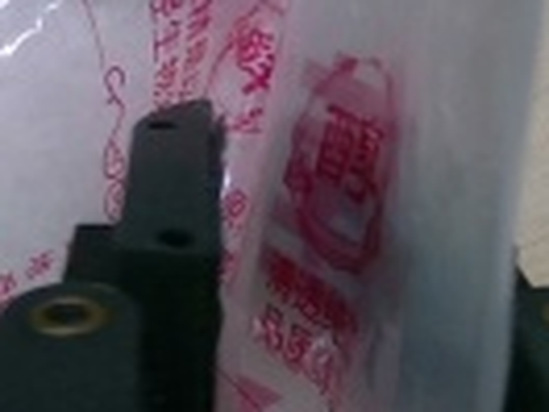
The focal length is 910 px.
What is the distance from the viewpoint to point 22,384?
0.07 m

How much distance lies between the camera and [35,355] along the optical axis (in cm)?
6.8

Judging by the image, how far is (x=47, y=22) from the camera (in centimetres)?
13.3

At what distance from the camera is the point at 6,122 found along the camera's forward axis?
12.4 centimetres

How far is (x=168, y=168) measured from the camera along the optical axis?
88 mm

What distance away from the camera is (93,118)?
0.410 ft
